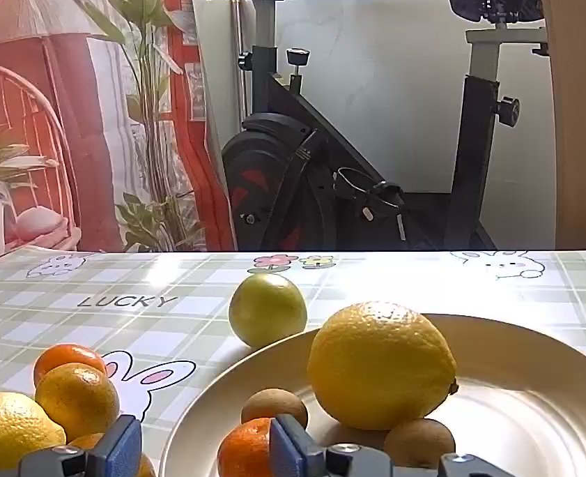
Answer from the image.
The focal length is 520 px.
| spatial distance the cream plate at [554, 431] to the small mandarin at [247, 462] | 5.3 inches |
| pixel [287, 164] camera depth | 49.9 inches |
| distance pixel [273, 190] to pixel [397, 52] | 19.4 inches |
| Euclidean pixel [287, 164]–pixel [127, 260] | 30.9 inches |
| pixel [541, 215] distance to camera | 45.8 inches |
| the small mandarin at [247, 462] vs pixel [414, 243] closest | the small mandarin at [247, 462] |
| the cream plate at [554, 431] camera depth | 7.7 inches |
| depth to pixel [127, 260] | 20.7 inches |
